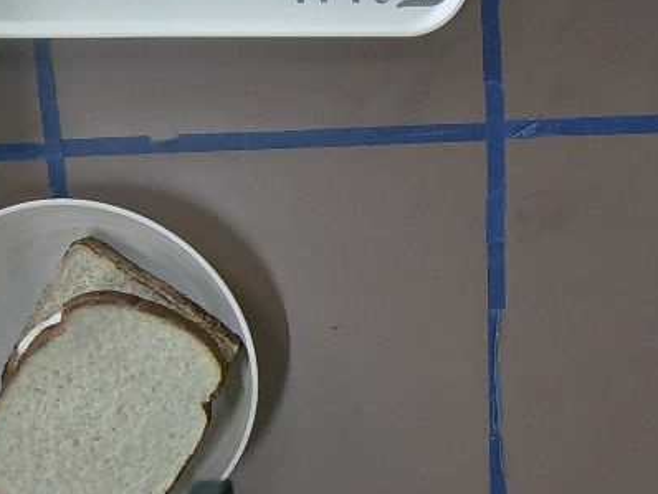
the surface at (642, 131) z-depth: 399 millimetres
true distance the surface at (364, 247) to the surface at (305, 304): 49 millimetres
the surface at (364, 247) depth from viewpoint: 433 millimetres
